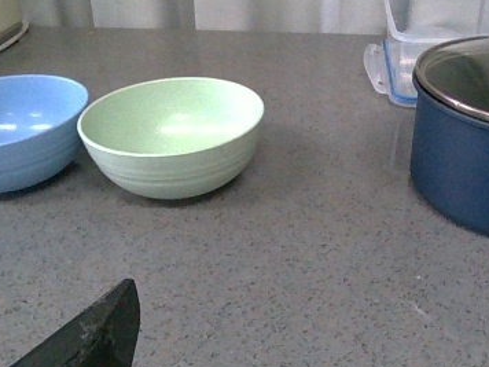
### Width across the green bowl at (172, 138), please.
12.6 cm

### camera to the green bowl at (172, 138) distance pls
46.0 cm

